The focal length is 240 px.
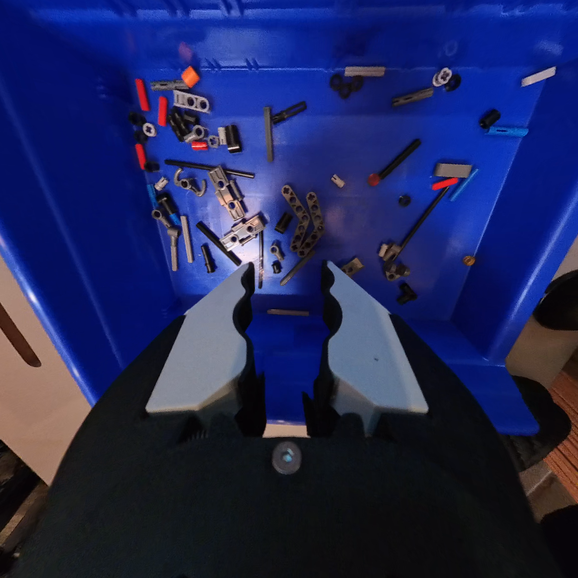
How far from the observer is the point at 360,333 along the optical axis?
8.4cm

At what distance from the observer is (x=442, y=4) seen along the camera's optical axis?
9.7 centimetres

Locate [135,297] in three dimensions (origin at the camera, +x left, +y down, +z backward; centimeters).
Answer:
(11.3, 0.6, -17.9)

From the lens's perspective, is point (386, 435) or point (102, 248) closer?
point (386, 435)

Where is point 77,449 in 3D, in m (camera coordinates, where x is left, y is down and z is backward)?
(0.047, 0.036, -0.054)

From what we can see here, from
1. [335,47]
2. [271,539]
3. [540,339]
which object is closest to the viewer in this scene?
[271,539]

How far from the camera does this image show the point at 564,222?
0.139m

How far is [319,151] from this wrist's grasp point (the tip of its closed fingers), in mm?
85

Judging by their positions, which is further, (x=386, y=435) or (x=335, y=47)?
(x=335, y=47)

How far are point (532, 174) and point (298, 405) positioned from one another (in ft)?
0.689

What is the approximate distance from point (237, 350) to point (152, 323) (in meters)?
0.156

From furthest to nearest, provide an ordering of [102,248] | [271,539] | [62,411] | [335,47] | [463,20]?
[62,411] → [102,248] → [335,47] → [463,20] → [271,539]

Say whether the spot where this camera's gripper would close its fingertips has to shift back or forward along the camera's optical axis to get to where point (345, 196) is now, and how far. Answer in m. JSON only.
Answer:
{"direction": "forward", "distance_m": 0.031}

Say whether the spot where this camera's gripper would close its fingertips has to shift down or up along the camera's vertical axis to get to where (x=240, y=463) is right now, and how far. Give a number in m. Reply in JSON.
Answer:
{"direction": "down", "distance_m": 0.050}

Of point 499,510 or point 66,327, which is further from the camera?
point 66,327

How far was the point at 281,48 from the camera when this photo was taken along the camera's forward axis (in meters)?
0.129

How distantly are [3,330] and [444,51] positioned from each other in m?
0.448

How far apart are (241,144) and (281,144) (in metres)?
0.028

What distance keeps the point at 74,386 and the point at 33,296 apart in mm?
266

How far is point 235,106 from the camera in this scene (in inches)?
6.27

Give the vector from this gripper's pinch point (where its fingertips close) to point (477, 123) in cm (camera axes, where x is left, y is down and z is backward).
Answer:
(-12.3, -9.2, -0.7)

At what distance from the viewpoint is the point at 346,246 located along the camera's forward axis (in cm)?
20.1

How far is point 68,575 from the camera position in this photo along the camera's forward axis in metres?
0.036

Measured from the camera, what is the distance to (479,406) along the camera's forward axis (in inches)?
2.45

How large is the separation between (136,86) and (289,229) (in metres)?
0.132

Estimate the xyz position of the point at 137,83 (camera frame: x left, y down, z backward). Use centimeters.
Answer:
(9.5, -12.9, -15.2)

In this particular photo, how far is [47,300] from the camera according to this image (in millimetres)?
120
